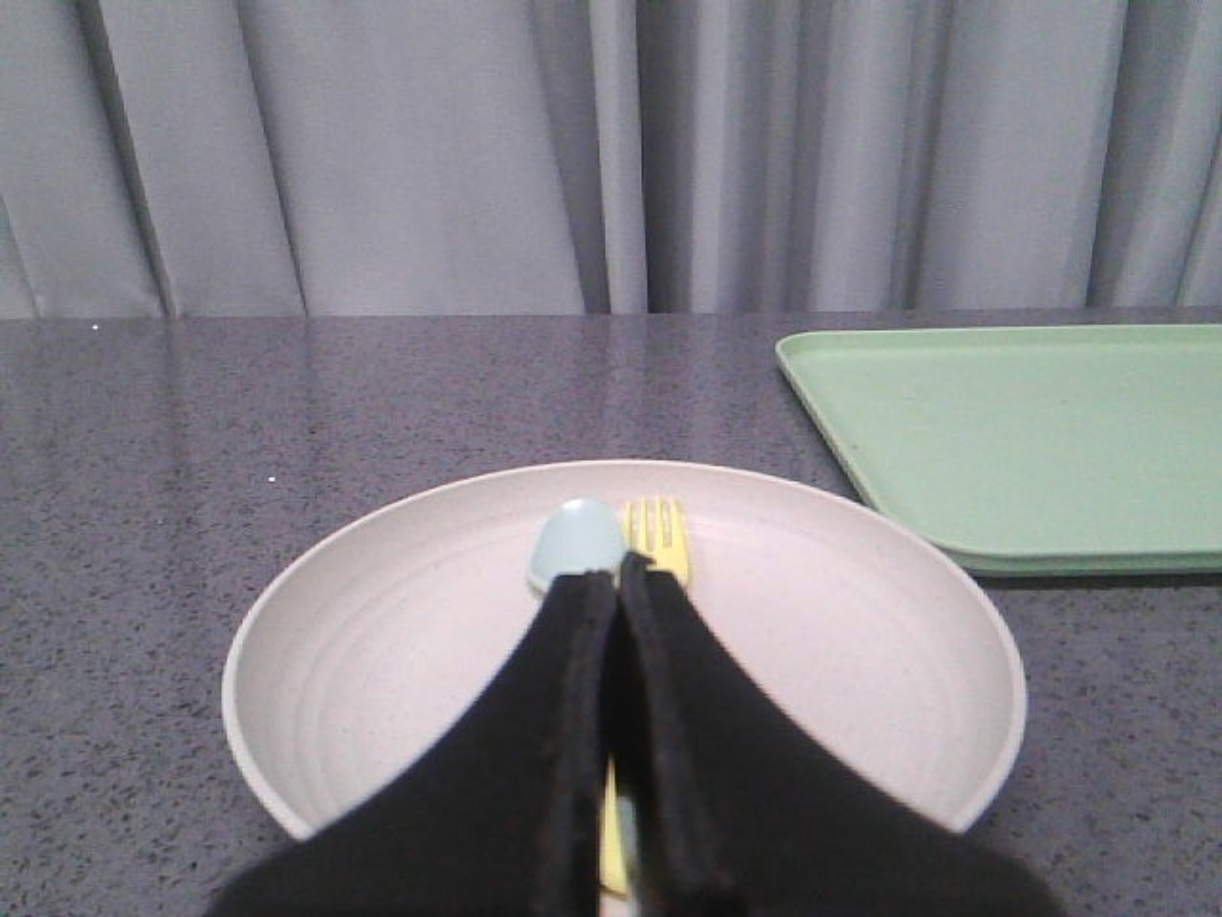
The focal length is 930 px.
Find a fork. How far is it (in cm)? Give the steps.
Position in the image: (655, 526)
Edges: (629, 545), (686, 538)
Apparent size = sqrt((686 - 629)**2 + (545 - 538)**2) = 57 px
Actual size ~ 2.0 cm
Depth = focal length * actual size / apparent size = 930 * 2.0 / 57 = 32.6 cm
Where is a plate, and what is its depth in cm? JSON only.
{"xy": [379, 635], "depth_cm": 28.0}
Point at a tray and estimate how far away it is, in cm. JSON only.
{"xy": [1041, 449], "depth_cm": 41.4}
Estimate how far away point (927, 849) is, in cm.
6.2
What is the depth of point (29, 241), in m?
0.628
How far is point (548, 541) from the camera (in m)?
0.324
